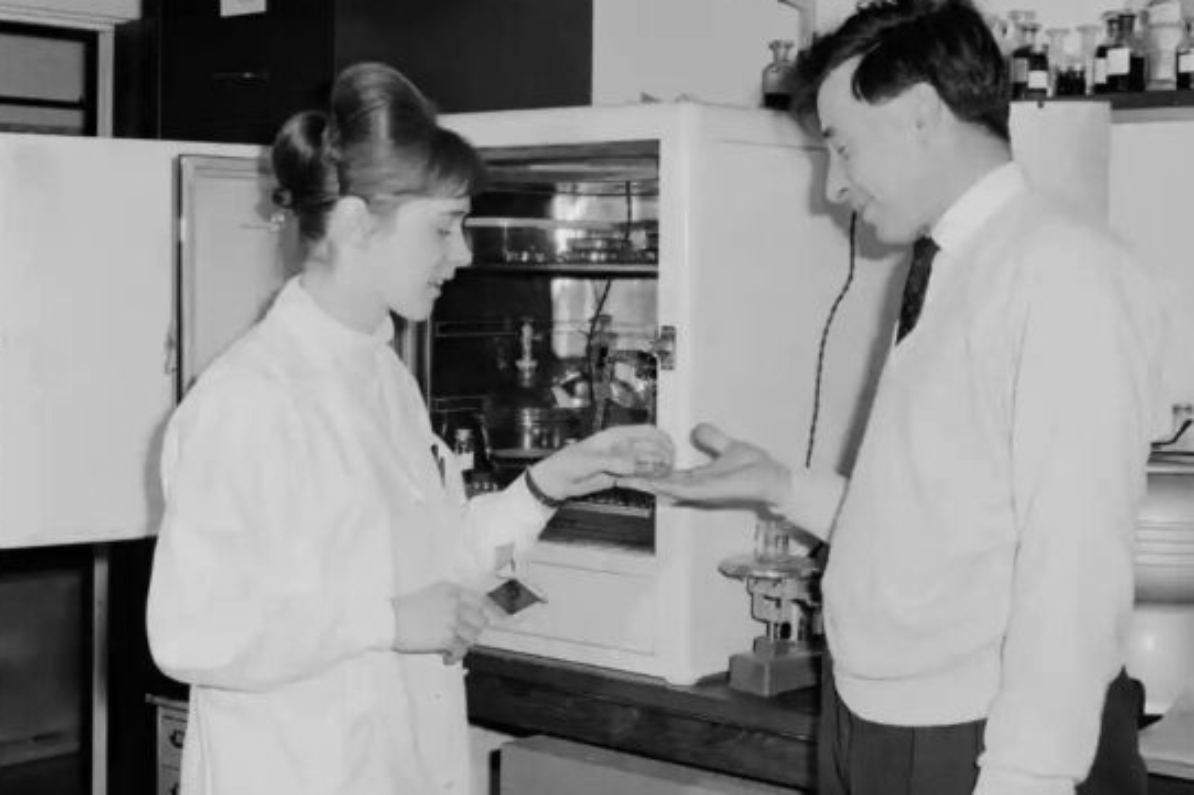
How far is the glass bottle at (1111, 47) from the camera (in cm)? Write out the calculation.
Edge pixels: (1114, 11), (1111, 92)
Actual span ≈ 11.7 cm
Span in pixels = √((1114 - 1111)² + (92 - 11)²) = 81 px
Focal length ≈ 1820 px
Depth = focal length · actual span / span in pixels = 1820 · 11.7 / 81 = 262.9 cm
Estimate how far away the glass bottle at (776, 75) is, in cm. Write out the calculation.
Edge pixels: (781, 39), (772, 110)
Actual span ≈ 11.4 cm
Span in pixels = √((781 - 772)² + (110 - 39)²) = 72 px
Depth = focal length · actual span / span in pixels = 1820 · 11.4 / 72 = 288.2 cm
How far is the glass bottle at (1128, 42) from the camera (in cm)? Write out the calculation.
Edge pixels: (1127, 10), (1126, 92)
Actual span ≈ 11.5 cm
Span in pixels = √((1127 - 1126)² + (92 - 10)²) = 82 px
Depth = focal length · actual span / span in pixels = 1820 · 11.5 / 82 = 255.2 cm
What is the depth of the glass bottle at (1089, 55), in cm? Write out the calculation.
Edge pixels: (1084, 23), (1091, 94)
Actual span ≈ 10.5 cm
Span in pixels = √((1091 - 1084)² + (94 - 23)²) = 71 px
Depth = focal length · actual span / span in pixels = 1820 · 10.5 / 71 = 269.2 cm
